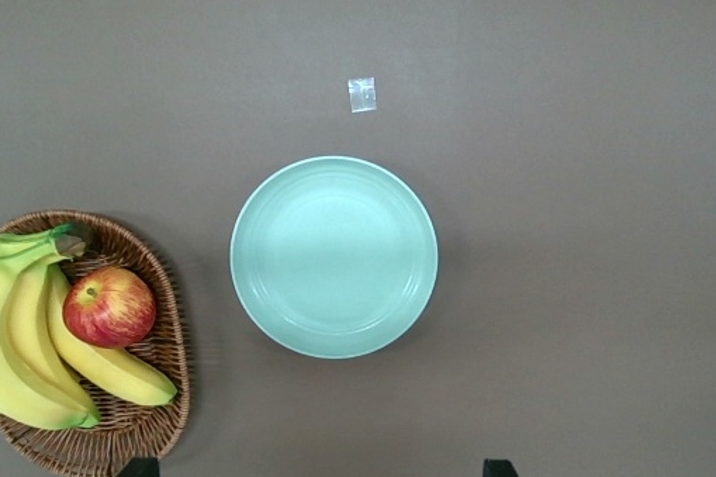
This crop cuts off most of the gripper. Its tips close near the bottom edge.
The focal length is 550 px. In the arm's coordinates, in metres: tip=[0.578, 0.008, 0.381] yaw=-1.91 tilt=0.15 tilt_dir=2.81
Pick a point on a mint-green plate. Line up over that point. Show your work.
Mint-green plate: at (332, 241)
Spot straight below the gripper: (345, 237)
Error right in the picture ~ -0.013 m
Error up in the picture ~ -0.002 m
Picture right, in the arm's axes = (cos(yaw), sin(yaw)) = (cos(-1.91), sin(-1.91)) = (-0.333, -0.943)
Picture up, in the arm's axes = (-sin(yaw), cos(yaw)) = (0.943, -0.333)
Move = error right * picture right + error up * picture up = -0.013 * (-0.333, -0.943) + (-0.002) * (0.943, -0.333) = (0.002, 0.013) m
Goal = tip + move = (0.578, 0.008) + (0.002, 0.013) = (0.580, 0.021) m
Length of the move = sqrt(0.002**2 + 0.013**2) = 0.013 m
Lined up before the move (within 0.02 m)? 0.013 < 0.02, so yes
